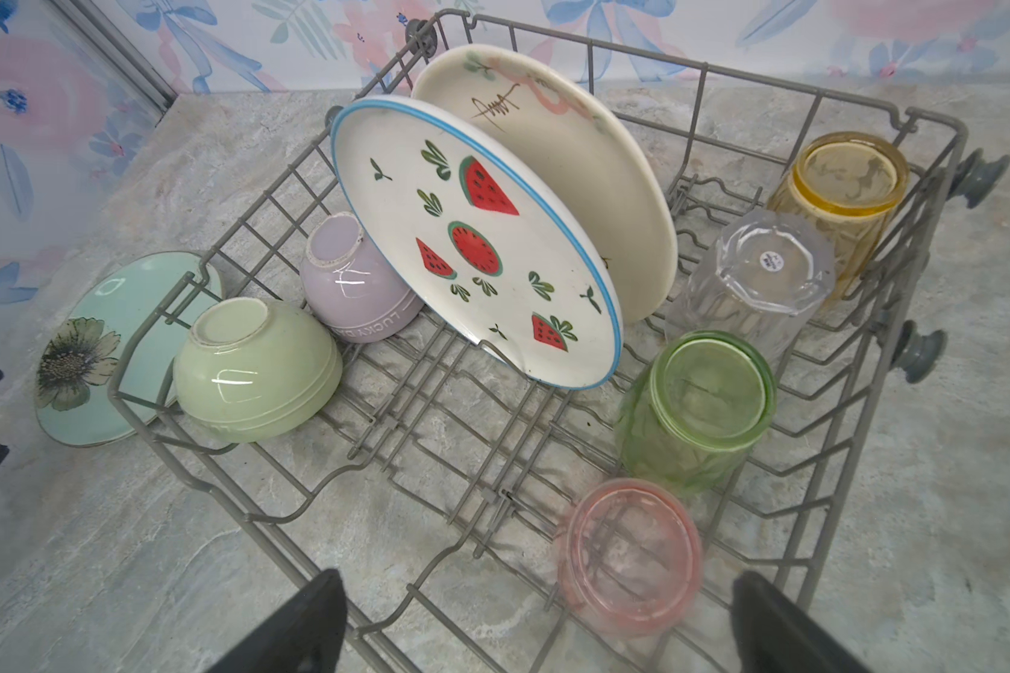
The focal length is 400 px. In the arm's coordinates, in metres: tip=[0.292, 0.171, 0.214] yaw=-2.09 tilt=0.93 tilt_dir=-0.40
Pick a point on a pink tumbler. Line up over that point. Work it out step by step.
Pink tumbler: pixel (630, 556)
Going straight down, the gripper lands at: (567, 582)
Gap right in the picture ≈ 0.030 m
Gap up in the picture ≈ 0.010 m
Picture right, in the arm's axes = (cos(yaw), sin(yaw)) = (cos(-2.09), sin(-2.09)) = (-0.496, -0.868)
Picture up, in the arm's axes = (-sin(yaw), cos(yaw)) = (0.868, -0.496)
Move = gap right × picture right + gap up × picture up = 0.030 × (-0.496, -0.868) + 0.010 × (0.868, -0.496) = (-0.006, -0.031) m
Target = tip + move = (0.292, 0.171) + (-0.006, -0.031) = (0.286, 0.140) m
Distance to move = √((-0.006)² + (-0.031)²) = 0.032 m
Lined up before the move (within 0.02 m)? 0.032 ≥ 0.02, so no
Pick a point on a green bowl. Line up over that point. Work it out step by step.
Green bowl: pixel (257, 369)
Going straight down, the gripper lands at: (567, 582)
Gap right in the picture ≈ -0.217 m
Gap up in the picture ≈ 0.127 m
Picture right, in the arm's axes = (cos(yaw), sin(yaw)) = (cos(-2.09), sin(-2.09)) = (-0.496, -0.868)
Picture up, in the arm's axes = (-sin(yaw), cos(yaw)) = (0.868, -0.496)
Move = gap right × picture right + gap up × picture up = -0.217 × (-0.496, -0.868) + 0.127 × (0.868, -0.496) = (0.218, 0.125) m
Target = tip + move = (0.292, 0.171) + (0.218, 0.125) = (0.510, 0.296) m
Distance to move = √(0.218² + 0.125²) = 0.251 m
Lined up before the move (within 0.02 m)? 0.251 ≥ 0.02, so no
